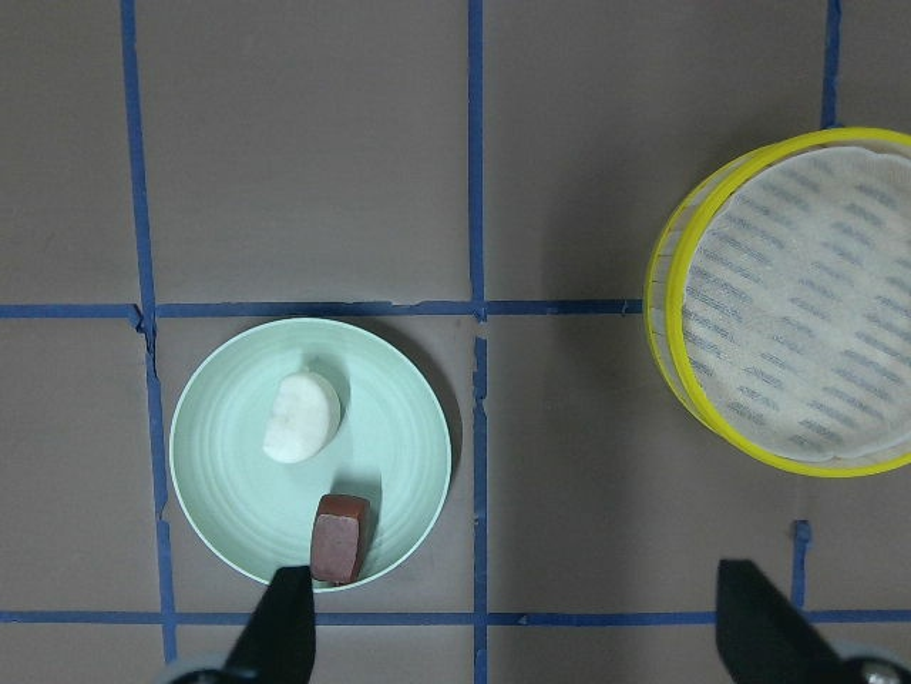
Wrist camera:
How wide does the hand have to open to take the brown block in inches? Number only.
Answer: 1.4
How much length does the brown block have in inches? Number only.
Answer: 2.4
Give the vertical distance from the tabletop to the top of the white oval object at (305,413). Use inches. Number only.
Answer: 1.8
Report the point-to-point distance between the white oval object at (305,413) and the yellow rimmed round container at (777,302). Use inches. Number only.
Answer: 13.0
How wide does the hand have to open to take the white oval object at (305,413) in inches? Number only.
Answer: 1.7
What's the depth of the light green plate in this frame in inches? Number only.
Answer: 19.2
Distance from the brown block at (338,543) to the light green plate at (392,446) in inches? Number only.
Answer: 3.1
